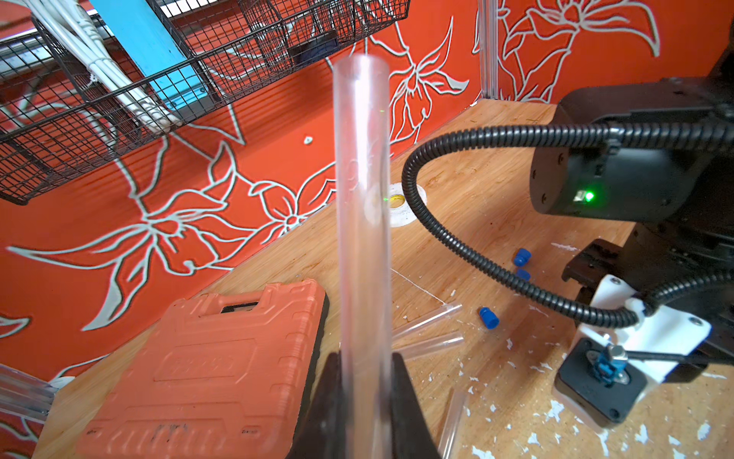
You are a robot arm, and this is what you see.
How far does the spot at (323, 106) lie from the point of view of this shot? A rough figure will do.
Its depth is about 554 millimetres.
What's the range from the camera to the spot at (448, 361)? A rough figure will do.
The camera is 287 millimetres from the spot at (448, 361).
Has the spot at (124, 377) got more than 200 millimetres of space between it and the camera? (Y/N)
Y
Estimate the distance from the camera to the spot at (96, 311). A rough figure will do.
458 millimetres from the camera.
